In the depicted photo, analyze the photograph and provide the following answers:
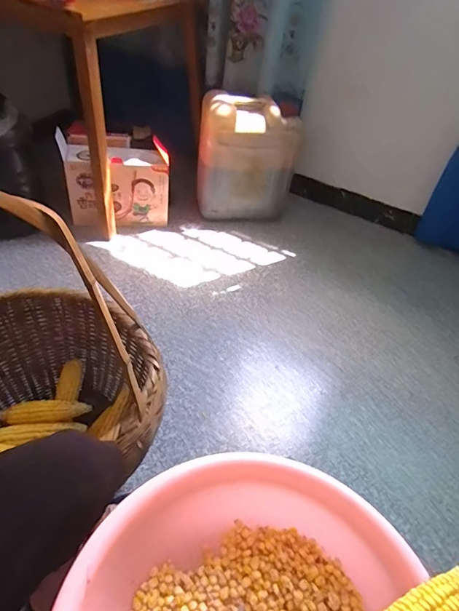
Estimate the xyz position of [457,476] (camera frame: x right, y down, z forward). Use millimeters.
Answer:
(513, 384, 949)

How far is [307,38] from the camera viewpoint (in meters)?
1.500

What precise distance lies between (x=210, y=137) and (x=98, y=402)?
2.974 feet

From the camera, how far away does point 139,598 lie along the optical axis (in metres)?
0.414

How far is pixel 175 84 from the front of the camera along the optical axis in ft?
5.594

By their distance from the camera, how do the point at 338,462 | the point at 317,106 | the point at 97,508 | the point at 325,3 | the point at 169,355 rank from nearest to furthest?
the point at 97,508 → the point at 338,462 → the point at 169,355 → the point at 325,3 → the point at 317,106

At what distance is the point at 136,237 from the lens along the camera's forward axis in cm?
147.3

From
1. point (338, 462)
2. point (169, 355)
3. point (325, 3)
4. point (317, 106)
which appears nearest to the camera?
point (338, 462)

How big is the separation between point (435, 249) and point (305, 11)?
0.960m

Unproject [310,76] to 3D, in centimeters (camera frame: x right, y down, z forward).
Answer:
(30.0, -85.3, 157.2)

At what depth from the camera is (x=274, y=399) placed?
1.046 metres

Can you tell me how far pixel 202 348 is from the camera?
1.152m

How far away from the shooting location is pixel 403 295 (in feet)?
4.676

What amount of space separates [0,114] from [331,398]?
3.802 ft

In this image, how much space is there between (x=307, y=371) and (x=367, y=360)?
0.189m

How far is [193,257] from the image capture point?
142.3 centimetres

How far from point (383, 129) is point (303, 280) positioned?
713 millimetres

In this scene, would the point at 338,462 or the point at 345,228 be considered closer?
the point at 338,462

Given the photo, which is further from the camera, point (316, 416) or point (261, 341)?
point (261, 341)

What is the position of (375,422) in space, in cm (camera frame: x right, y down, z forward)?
(35.7, 28.6, 103.2)

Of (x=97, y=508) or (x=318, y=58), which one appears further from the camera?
(x=318, y=58)

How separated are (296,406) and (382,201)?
1.008 m

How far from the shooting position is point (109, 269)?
1.324m
